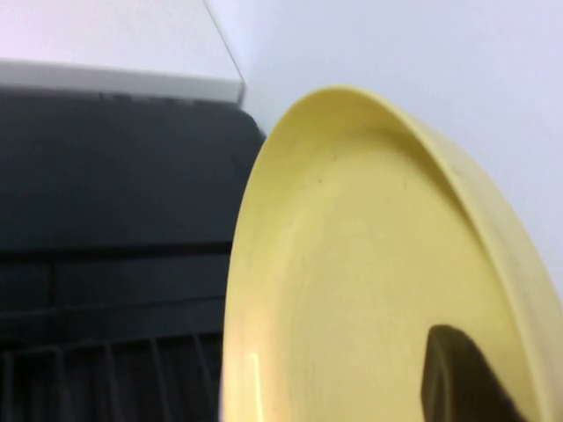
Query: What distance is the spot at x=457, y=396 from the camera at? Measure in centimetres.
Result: From where the picture was taken, the spot at x=457, y=396 is about 8.8cm away.
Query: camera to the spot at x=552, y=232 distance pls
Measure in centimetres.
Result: In camera coordinates, the spot at x=552, y=232 has a depth of 27.8cm.
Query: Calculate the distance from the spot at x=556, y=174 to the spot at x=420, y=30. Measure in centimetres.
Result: The vector from the spot at x=556, y=174 to the spot at x=420, y=30 has a length of 14.6cm.
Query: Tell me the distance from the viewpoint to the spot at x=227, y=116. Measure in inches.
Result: The spot at x=227, y=116 lies at roughly 22.7in from the camera.
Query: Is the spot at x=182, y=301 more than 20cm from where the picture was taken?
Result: yep
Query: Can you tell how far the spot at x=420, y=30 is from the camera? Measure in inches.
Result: The spot at x=420, y=30 has a depth from the camera of 14.3in.
